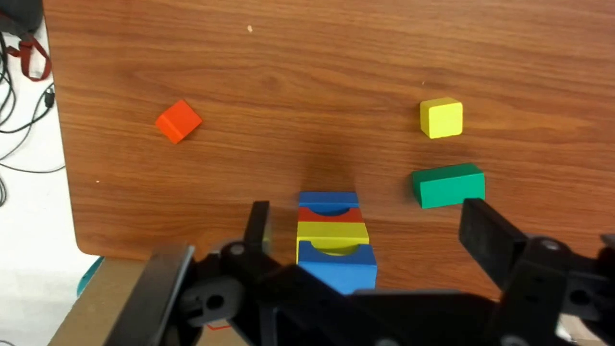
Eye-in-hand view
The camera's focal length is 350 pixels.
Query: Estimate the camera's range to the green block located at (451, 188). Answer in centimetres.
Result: 33.6
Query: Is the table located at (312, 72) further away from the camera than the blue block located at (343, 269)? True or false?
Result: true
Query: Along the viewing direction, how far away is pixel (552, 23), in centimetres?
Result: 30.4
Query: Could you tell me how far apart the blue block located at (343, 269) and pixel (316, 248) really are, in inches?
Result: 1.4
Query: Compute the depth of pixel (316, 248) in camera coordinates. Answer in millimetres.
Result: 293
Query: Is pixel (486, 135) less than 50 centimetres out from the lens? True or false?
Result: true
